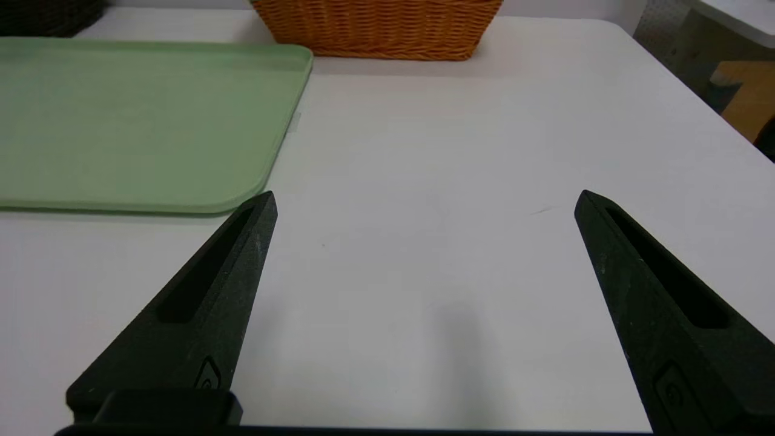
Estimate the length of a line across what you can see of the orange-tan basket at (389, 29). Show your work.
Real span ≈ 23.1 cm
Edges: (270, 30), (484, 30)
Apparent span = 484 - 270 = 214 px
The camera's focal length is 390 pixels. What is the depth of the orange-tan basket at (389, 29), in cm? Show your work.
Depth = focal length · real span / apparent span = 390 · 23.1 / 214 = 42.1 cm
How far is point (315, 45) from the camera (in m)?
0.443
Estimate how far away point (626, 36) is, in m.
0.514
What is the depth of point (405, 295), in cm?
22.3
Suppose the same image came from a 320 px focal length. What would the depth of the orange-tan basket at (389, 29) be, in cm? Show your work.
Depth = focal length · real span / apparent span = 320 · 23.1 / 214 = 34.5 cm
